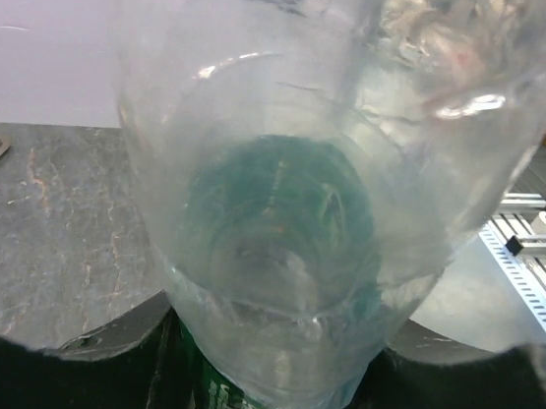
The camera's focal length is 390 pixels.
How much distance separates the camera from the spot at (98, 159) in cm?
70.6
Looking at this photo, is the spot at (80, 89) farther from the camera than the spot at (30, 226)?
yep
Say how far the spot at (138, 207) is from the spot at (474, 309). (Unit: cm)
55.1
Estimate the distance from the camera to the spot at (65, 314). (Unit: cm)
47.4
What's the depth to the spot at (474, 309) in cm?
58.0
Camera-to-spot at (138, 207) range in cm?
62.9
